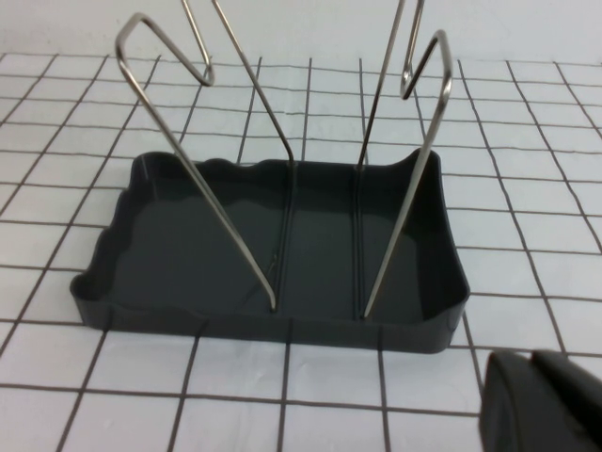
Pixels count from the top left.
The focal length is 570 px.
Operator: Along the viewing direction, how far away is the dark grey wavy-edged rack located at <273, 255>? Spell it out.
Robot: Thirty-six centimetres.
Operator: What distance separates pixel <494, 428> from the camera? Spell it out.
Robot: Eleven centimetres.
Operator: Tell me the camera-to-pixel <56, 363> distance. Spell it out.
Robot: Twenty-nine centimetres.
